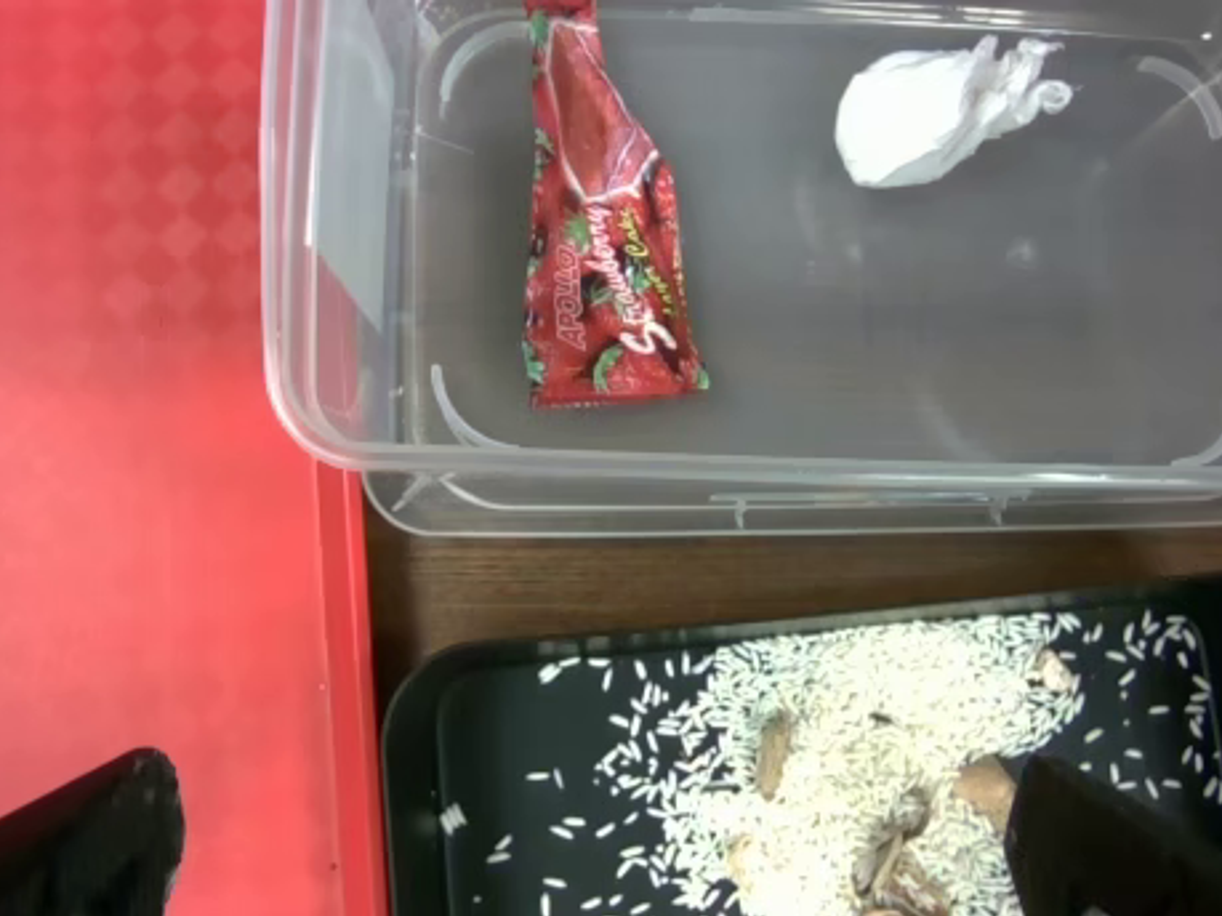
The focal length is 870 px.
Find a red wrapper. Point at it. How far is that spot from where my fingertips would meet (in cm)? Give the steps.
Where the fingertips would meet: at (591, 794), depth ≈ 9.5 cm
Red wrapper: at (603, 240), depth ≈ 26.7 cm
Forward = object depth - fingertip depth = 26.7 - 9.5 = 17.2 cm
Right of the fingertips ≈ 0.3 cm
Down from the fingertips ≈ -10.8 cm
Total distance = √(forward² + right² + down²) = √(17.2² + 0.3² + (-10.8)²) = 20.3 cm
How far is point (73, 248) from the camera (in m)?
0.270
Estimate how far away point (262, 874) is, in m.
0.251
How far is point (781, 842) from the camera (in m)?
0.265
